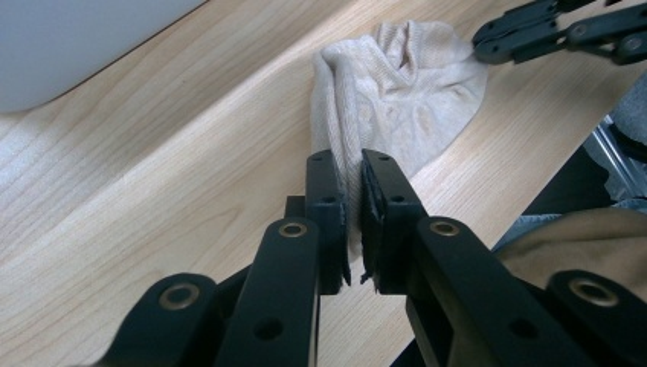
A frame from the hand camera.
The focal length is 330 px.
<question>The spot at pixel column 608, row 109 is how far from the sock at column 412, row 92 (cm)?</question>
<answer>It comes to 17.3 centimeters.</answer>
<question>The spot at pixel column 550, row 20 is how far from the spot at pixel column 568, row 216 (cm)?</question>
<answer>It comes to 21.5 centimeters.</answer>
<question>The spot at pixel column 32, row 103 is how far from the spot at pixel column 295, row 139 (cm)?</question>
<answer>It comes to 12.0 centimeters.</answer>
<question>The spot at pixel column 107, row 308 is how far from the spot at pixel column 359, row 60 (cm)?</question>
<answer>It comes to 18.1 centimeters.</answer>
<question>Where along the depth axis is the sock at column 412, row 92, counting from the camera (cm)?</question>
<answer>About 19.8 centimeters.</answer>
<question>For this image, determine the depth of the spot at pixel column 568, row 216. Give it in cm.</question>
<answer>31.0 centimeters or so.</answer>
